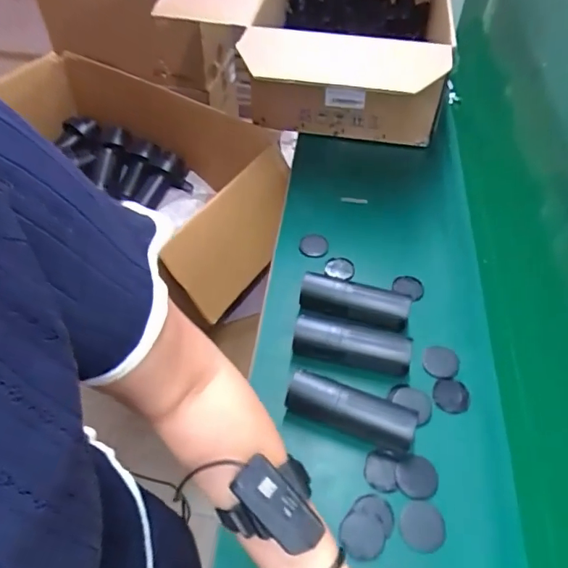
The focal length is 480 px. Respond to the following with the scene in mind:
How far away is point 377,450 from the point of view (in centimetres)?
60.7

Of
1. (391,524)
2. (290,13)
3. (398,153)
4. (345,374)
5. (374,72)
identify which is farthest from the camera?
(290,13)

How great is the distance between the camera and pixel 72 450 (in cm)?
21.6

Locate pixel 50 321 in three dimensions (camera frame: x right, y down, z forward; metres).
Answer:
(-0.098, 0.016, 0.202)

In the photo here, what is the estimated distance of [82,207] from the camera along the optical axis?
23.4 cm

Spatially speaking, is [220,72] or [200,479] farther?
[220,72]

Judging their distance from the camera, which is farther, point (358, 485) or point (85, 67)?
point (85, 67)

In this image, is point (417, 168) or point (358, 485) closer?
point (358, 485)

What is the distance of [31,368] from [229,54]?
1902mm

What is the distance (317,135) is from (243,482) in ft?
2.857

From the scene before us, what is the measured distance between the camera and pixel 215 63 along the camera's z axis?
195.1cm

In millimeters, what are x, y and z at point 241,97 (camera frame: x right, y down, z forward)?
(-204, -897, 2313)

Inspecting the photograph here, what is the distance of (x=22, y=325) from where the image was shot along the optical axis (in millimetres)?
195

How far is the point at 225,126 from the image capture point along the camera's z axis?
1.080m

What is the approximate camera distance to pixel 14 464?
19.6 cm

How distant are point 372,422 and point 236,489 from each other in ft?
0.952

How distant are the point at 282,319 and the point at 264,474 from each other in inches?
35.43

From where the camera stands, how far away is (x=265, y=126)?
1073mm

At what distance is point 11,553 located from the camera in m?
0.196

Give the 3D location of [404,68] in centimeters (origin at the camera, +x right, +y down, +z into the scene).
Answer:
(22.8, -40.7, 90.7)

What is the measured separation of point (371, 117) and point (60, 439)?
0.939 metres

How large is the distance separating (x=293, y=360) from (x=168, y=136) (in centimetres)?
76.8

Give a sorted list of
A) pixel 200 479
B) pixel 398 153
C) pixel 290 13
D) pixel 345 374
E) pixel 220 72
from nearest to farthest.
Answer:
1. pixel 200 479
2. pixel 345 374
3. pixel 398 153
4. pixel 290 13
5. pixel 220 72
